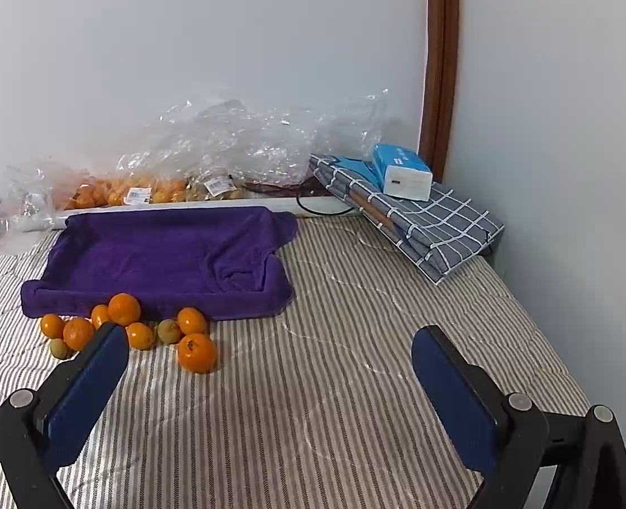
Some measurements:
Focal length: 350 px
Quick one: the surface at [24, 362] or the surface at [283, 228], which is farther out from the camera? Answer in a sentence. The surface at [283, 228], it's more distant.
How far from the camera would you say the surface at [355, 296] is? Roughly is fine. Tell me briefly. About 458 mm.
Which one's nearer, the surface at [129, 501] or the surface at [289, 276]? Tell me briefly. Should be the surface at [129, 501].
